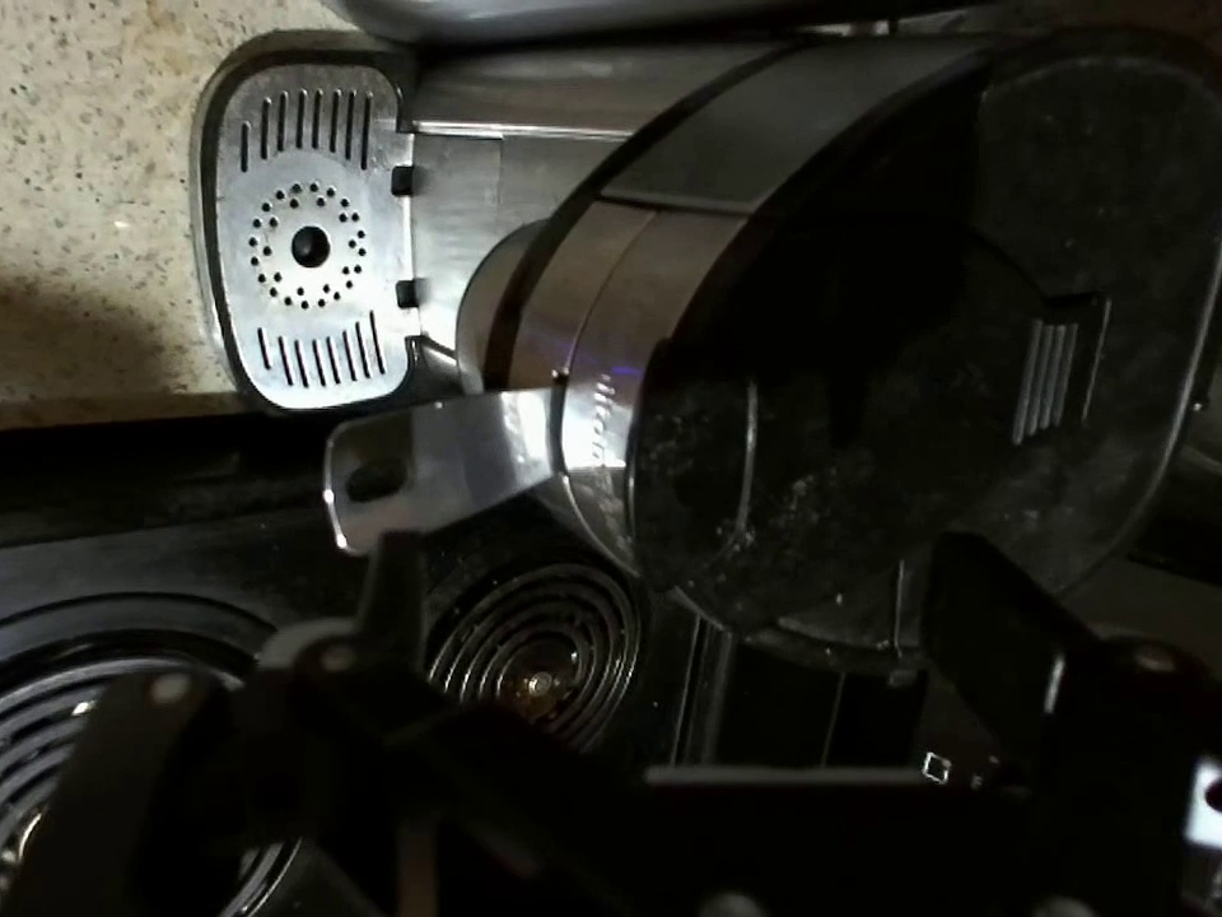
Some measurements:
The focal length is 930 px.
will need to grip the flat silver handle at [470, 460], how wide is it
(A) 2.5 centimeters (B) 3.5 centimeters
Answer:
A
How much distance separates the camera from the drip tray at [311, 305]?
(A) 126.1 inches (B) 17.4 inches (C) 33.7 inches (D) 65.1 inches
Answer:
B
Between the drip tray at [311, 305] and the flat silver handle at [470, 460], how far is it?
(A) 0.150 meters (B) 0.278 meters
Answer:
B
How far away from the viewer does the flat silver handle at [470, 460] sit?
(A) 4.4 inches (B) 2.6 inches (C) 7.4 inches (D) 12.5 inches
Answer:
C
